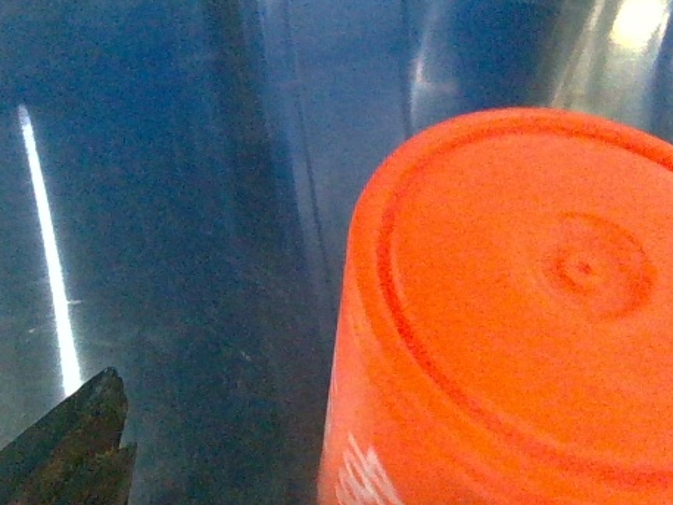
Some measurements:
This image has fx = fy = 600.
the point at (555, 361) observed depth (centimeters):
5
the point at (97, 491) compared to the point at (376, 323), nearer:
point at (376, 323)
the point at (99, 299) distance from viewpoint (centimeters):
14
depth of the point at (130, 333) (centimeters):
13
